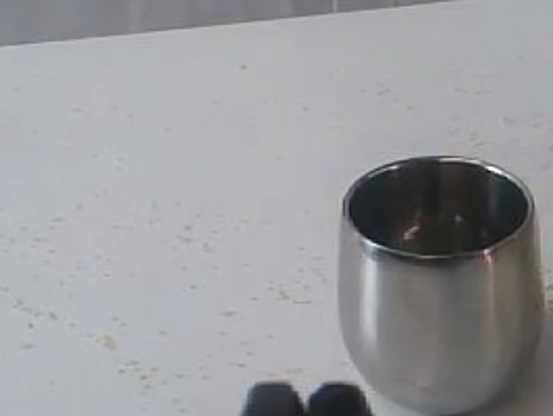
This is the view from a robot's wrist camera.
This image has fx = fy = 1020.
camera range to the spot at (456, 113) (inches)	22.5
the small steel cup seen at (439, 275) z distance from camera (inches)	13.1
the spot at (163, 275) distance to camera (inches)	18.1
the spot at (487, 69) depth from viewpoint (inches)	24.4
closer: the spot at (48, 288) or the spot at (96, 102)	spot at (48, 288)
